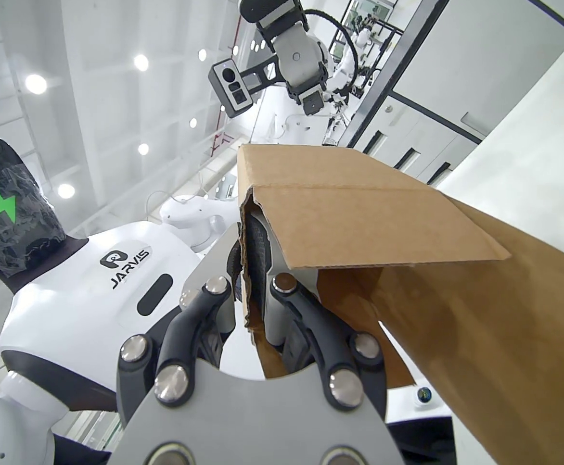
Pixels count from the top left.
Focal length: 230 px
A string stretched from pixel (x=496, y=43) to pixel (x=39, y=250) would measure 111 cm.
The range from the camera to pixel (x=63, y=90) is 231 cm.
Seen from the camera, pixel (x=350, y=440) lies at a depth of 5 cm.
The distance from the camera to pixel (x=496, y=43) comes out to 57 cm.
From the viewpoint of this photo, pixel (x=468, y=31) is 57 cm away.
Between pixel (x=39, y=250) and pixel (x=99, y=106), the lens is nearest to pixel (x=39, y=250).
